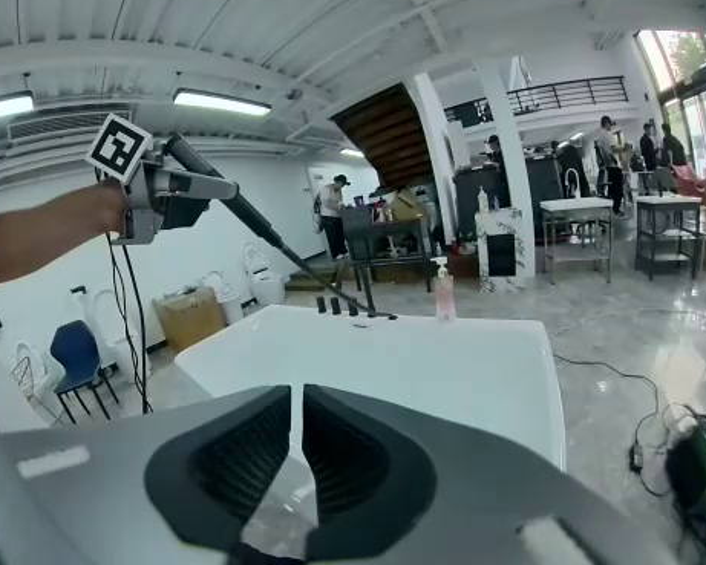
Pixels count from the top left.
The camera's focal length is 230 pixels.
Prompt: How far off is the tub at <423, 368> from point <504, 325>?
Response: 0.36 m.

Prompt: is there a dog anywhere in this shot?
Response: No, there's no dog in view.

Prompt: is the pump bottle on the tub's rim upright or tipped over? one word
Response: Upright

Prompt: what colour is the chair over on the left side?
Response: The chair on the left is blue.

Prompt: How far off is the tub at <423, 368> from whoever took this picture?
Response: 0.71 m.

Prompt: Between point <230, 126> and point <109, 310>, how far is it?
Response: 3.04 m.

